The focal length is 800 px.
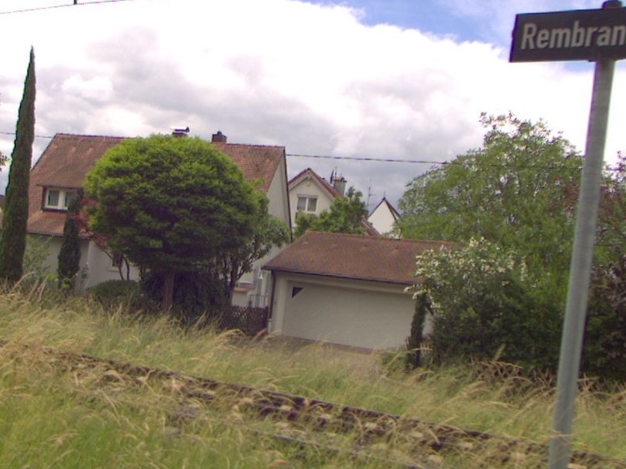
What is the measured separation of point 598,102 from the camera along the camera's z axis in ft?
11.3

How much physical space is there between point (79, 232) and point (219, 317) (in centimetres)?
1078

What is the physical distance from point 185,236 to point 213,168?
2.18 meters

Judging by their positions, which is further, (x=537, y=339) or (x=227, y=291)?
(x=227, y=291)

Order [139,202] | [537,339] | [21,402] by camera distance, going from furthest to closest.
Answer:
[139,202] > [537,339] > [21,402]

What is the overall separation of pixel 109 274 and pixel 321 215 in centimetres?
1302

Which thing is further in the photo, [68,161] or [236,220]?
[68,161]

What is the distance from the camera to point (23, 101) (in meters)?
28.2

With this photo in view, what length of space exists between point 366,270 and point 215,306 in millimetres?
6030

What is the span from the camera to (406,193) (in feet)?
134

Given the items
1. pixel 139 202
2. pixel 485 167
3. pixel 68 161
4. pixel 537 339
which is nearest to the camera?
pixel 537 339

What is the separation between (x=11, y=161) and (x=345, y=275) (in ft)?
45.1

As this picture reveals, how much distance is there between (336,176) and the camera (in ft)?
199

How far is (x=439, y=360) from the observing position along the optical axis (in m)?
21.8

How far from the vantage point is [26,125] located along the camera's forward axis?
92.4ft

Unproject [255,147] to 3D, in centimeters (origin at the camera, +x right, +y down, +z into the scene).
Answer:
(-298, -415, 4030)

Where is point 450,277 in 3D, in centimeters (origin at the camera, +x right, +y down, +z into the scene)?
(334, 105, 2067)

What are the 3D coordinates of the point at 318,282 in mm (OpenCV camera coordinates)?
(128, 1743, 30220)

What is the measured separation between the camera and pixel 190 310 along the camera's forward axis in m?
25.9

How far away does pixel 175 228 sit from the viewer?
2497 cm

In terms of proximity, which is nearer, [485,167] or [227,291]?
[227,291]

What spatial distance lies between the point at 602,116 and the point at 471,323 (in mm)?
17508

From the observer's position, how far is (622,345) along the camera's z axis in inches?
736
